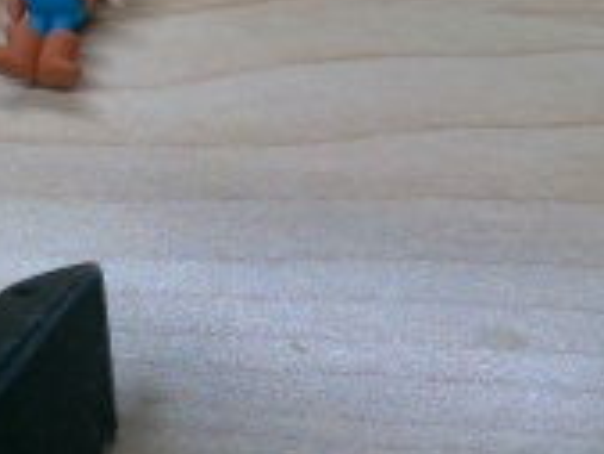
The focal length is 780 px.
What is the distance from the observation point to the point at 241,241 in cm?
11.7

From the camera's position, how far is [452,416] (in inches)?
3.99

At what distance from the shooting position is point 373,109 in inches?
5.06

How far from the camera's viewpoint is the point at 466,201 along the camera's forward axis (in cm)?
11.9

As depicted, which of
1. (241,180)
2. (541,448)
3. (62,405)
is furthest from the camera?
(241,180)

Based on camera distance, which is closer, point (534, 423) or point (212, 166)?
point (534, 423)

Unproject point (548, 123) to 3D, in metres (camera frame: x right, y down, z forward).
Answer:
(0.040, -0.017, 0.126)

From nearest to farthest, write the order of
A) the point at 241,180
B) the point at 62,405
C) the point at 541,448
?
the point at 62,405 → the point at 541,448 → the point at 241,180

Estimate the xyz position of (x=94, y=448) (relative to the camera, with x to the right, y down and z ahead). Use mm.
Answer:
(-24, 26, 91)

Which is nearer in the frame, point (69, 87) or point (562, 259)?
point (562, 259)

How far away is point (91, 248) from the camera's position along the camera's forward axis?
0.12 meters

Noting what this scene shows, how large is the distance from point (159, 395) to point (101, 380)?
0.70 inches

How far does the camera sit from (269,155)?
0.409 feet

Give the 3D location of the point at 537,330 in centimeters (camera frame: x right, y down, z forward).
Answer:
(3.3, 1.5, 10.7)

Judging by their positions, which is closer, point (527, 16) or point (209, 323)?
point (209, 323)

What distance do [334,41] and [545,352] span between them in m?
0.07

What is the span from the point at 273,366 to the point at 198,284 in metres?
0.02

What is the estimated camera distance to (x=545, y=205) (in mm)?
118

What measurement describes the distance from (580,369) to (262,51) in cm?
7.4

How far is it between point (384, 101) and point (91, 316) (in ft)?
0.21

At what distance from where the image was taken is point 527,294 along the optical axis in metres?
0.11

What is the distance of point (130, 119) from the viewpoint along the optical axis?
12.9 centimetres
